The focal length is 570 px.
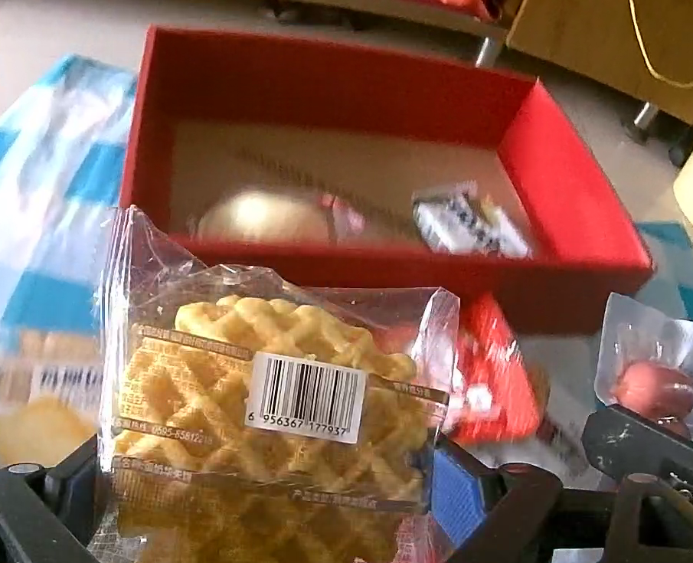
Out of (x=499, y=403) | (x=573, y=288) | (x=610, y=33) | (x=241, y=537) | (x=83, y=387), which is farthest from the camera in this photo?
(x=610, y=33)

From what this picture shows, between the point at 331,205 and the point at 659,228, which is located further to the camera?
the point at 659,228

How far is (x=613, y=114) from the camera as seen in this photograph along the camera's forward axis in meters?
1.142

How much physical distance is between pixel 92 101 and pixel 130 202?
195 millimetres

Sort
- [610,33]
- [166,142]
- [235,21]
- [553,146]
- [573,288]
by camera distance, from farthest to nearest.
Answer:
[235,21]
[610,33]
[553,146]
[166,142]
[573,288]

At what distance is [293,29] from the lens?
1.000 meters

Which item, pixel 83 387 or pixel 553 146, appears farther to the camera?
pixel 553 146

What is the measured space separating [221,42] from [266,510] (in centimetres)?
30.6

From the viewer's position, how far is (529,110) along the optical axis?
414 mm

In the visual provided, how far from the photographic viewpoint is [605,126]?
109.7 centimetres

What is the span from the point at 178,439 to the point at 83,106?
331mm

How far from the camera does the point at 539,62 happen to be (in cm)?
117.7

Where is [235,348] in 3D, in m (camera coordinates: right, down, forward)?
(-0.025, 0.015, 0.125)

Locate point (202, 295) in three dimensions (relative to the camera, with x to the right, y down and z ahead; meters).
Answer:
(-0.035, 0.003, 0.138)

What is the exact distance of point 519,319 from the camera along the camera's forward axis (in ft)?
1.022

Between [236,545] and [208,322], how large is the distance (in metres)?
0.051

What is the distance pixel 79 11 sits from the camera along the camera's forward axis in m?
0.914

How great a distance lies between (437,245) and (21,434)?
25.2cm

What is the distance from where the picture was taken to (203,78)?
0.352 meters

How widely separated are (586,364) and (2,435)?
0.321 metres

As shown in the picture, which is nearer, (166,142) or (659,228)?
(166,142)

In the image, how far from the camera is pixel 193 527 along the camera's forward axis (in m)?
0.110

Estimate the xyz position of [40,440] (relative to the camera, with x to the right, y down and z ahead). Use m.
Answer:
(-0.124, 0.065, 0.203)
